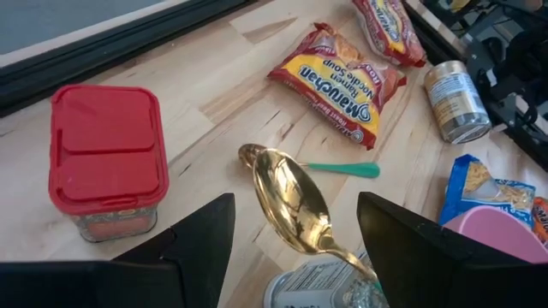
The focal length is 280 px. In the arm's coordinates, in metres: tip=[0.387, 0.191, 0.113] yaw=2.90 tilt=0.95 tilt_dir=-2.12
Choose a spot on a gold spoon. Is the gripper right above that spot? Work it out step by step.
Gold spoon: pixel (294, 210)
Going straight down, the gripper lands at: (290, 213)
Offset right in the picture: about 0.002 m
Offset up in the picture: about 0.001 m
Picture right, in the arm's axes = (cos(yaw), sin(yaw)) = (cos(2.90), sin(2.90)) = (-0.971, 0.239)
Picture up, in the arm's axes = (-sin(yaw), cos(yaw)) = (-0.239, -0.971)
Move = offset right * picture right + offset up * picture up = 0.002 * (-0.971, 0.239) + 0.001 * (-0.239, -0.971) = (-0.002, 0.000) m
Goal = tip + move = (0.387, 0.191) + (-0.002, 0.000) = (0.385, 0.191) m
Distance to move = sqrt((-0.002)^2 + 0.000^2) = 0.002 m
Lined up (within 0.02 m)? 0.002 < 0.02, so yes
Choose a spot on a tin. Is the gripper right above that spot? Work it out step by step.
Tin: pixel (317, 287)
Going straight down, the gripper lands at: (290, 213)
Offset right in the picture: about 0.037 m
Offset up in the picture: about -0.024 m
Picture right, in the arm's axes = (cos(yaw), sin(yaw)) = (cos(2.90), sin(2.90)) = (-0.971, 0.239)
Picture up, in the arm's axes = (-sin(yaw), cos(yaw)) = (-0.239, -0.971)
Move = offset right * picture right + offset up * picture up = 0.037 * (-0.971, 0.239) + (-0.024) * (-0.239, -0.971) = (-0.030, 0.032) m
Goal = tip + move = (0.387, 0.191) + (-0.030, 0.032) = (0.357, 0.223) m
Distance to move = sqrt((-0.030)^2 + 0.032^2) = 0.044 m
Lined up (within 0.02 m)? 0.044 >= 0.02, so no
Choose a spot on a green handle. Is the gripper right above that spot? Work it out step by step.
Green handle: pixel (341, 169)
Going straight down, the gripper lands at: (290, 213)
Offset right in the picture: about 0.115 m
Offset up in the picture: about 0.099 m
Picture right, in the arm's axes = (cos(yaw), sin(yaw)) = (cos(2.90), sin(2.90)) = (-0.971, 0.239)
Picture up, in the arm's axes = (-sin(yaw), cos(yaw)) = (-0.239, -0.971)
Move = offset right * picture right + offset up * picture up = 0.115 * (-0.971, 0.239) + 0.099 * (-0.239, -0.971) = (-0.135, -0.069) m
Goal = tip + move = (0.387, 0.191) + (-0.135, -0.069) = (0.252, 0.122) m
Distance to move = sqrt((-0.135)^2 + (-0.069)^2) = 0.152 m
Lined up (within 0.02 m)? 0.152 >= 0.02, so no
